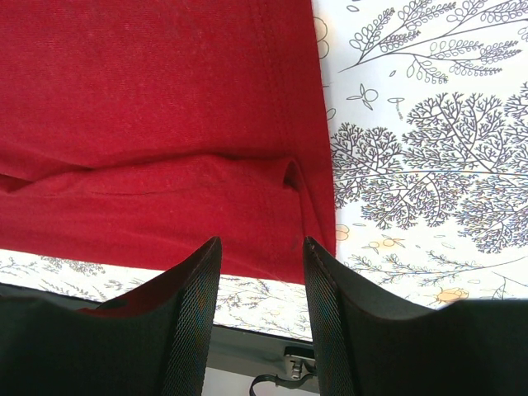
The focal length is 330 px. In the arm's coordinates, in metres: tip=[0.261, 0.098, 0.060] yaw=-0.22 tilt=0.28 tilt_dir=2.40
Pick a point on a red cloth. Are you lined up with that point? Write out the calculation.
Red cloth: at (163, 121)
Spot straight below the gripper: (279, 190)
Gap right in the image: about -0.065 m
Gap up in the image: about 0.031 m
Image right, in the arm's axes = (cos(yaw), sin(yaw)) = (cos(-0.22), sin(-0.22)) = (0.976, -0.218)
Image up, in the arm's axes = (-sin(yaw), cos(yaw)) = (0.218, 0.976)
Move = gap right * image right + gap up * image up = -0.065 * (0.976, -0.218) + 0.031 * (0.218, 0.976) = (-0.057, 0.044) m
Goal = tip + move = (0.261, 0.098) + (-0.057, 0.044) = (0.204, 0.142) m
Length of the move = sqrt((-0.057)^2 + 0.044^2) = 0.072 m
Lined up (within 0.02 m)? 0.072 >= 0.02, so no
